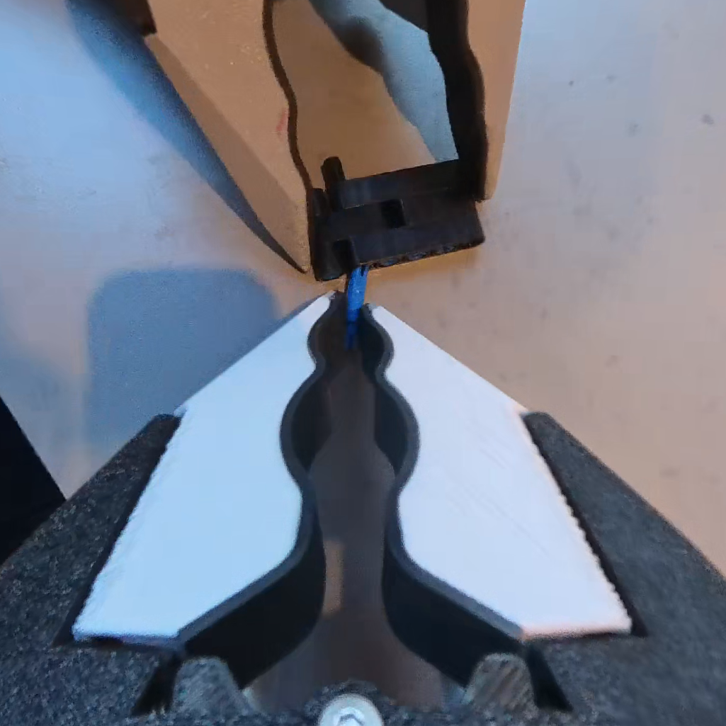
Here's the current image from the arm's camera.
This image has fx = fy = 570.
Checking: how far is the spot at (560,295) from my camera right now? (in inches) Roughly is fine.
The camera is separated from the spot at (560,295) by 6 inches.

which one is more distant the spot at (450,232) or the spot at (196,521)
When the spot at (450,232) and the spot at (196,521) are compared by camera distance, the farther is the spot at (450,232).

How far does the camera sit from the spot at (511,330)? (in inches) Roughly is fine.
The camera is separated from the spot at (511,330) by 6 inches.

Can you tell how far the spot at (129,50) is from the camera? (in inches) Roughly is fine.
From the lens, the spot at (129,50) is about 6 inches away.

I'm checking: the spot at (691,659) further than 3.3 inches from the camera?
no

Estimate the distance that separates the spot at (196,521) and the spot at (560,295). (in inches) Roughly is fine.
The spot at (560,295) lies at a distance from the spot at (196,521) of about 5 inches.

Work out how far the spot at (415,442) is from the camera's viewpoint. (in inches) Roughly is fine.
The camera depth at the spot at (415,442) is 4 inches.

